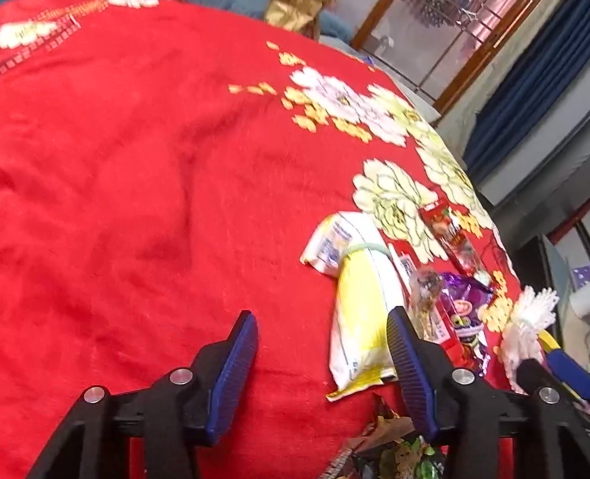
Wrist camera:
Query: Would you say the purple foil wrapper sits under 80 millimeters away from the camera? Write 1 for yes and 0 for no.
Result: 0
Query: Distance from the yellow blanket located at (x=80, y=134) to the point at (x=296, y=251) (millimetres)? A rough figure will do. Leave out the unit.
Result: Not in frame
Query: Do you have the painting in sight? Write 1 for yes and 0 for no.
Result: 0
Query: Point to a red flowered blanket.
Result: (x=94, y=206)
